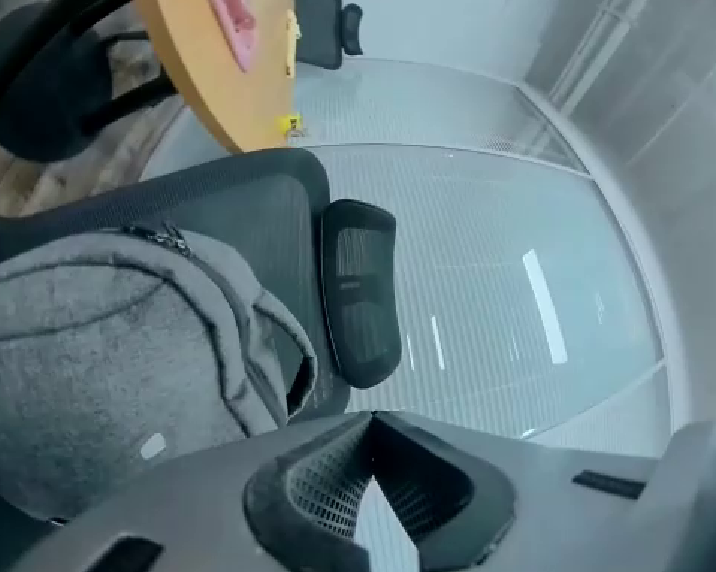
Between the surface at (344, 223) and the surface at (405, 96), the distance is 113.8cm.
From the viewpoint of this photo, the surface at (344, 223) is 39.4cm away.
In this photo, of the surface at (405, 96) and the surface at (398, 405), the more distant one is the surface at (405, 96).
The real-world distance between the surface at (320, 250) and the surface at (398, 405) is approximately 43.0cm.
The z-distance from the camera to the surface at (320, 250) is 40.5cm.
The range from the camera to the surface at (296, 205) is 37.2cm.
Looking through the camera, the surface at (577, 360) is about 57.3cm away.
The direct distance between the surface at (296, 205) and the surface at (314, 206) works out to 3.2cm.
